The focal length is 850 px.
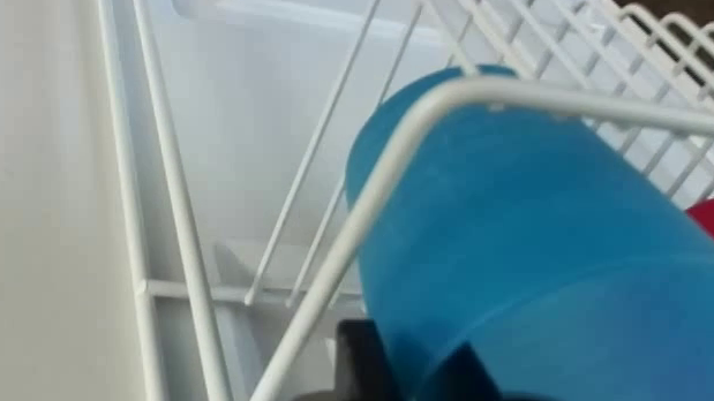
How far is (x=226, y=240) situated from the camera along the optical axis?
283 millimetres

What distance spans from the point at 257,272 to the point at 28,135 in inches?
3.86

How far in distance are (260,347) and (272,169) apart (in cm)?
9.4

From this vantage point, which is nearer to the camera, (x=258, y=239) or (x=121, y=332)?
(x=121, y=332)

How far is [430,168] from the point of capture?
0.603 feet

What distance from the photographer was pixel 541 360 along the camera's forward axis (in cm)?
17.2

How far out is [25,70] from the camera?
1.049 feet

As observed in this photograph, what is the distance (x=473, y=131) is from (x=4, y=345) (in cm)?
13.2

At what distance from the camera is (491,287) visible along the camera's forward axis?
15.6 cm

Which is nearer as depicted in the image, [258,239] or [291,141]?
[258,239]

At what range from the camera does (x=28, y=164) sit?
0.275 metres

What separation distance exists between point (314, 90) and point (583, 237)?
0.245m

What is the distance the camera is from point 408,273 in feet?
0.555

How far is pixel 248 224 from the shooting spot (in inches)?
11.63

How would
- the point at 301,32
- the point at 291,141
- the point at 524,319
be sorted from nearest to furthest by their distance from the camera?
the point at 524,319 < the point at 291,141 < the point at 301,32

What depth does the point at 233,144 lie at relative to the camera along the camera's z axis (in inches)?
13.08

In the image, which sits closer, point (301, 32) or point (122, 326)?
point (122, 326)

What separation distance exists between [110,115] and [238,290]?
9.9cm

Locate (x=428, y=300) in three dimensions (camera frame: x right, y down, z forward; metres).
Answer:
(0.013, 0.019, 0.162)

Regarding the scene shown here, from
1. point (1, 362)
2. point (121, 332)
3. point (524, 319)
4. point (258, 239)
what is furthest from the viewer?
point (258, 239)

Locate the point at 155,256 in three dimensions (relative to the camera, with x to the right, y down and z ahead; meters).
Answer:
(-0.062, 0.017, 0.255)

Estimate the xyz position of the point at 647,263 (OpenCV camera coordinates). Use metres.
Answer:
(0.050, 0.011, 0.156)

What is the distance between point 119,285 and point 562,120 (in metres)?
0.134
